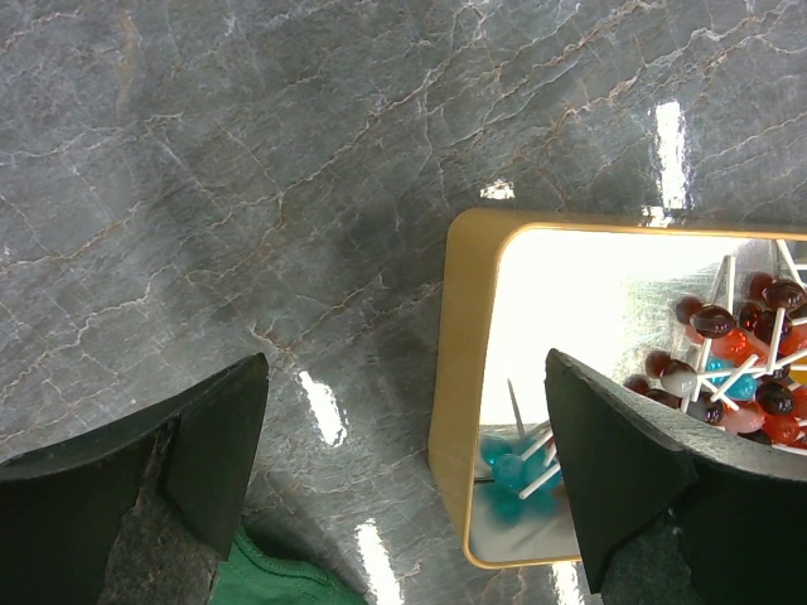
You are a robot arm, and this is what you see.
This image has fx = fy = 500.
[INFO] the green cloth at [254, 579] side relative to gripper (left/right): left
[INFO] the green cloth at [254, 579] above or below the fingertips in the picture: below
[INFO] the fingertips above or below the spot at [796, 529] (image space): above
